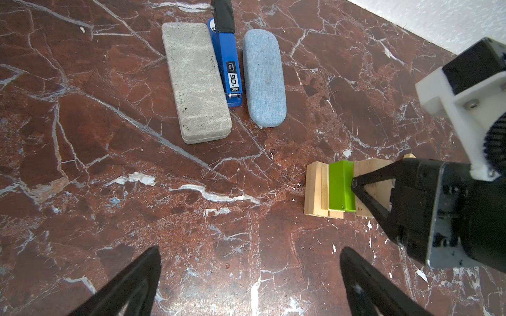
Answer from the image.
[request] What's the lateral misalignment of the blue stapler relative to the jaws? Tell me briefly.
[reply] It's 4 centimeters left.
[request] Compute the depth of the lime-green block in camera coordinates. Tell me briefly.
[reply] Somewhere near 23 centimeters.
[request] In the wrist view, how should the gripper be shifted to sit in line with the light-blue fabric case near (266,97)? Tell me briefly.
[reply] Jog 2 centimeters right and 4 centimeters up.
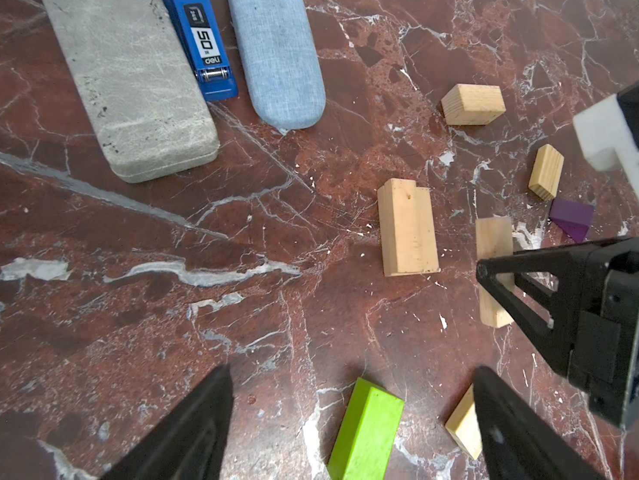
[request] What's the lateral misalignment of the numbered tan block near (471,103) relative to the jaws? Tell me briefly.
[reply] It's 12 centimeters right.
[request] Compute the depth of the numbered tan block near (471,103) in camera coordinates. Tell me briefly.
[reply] Somewhere near 30 centimeters.
[request] In the wrist view, how should the gripper be shifted to sit in line with the lime-green block near (359,461)? Tell me briefly.
[reply] Jog 0 centimeters right and 14 centimeters down.
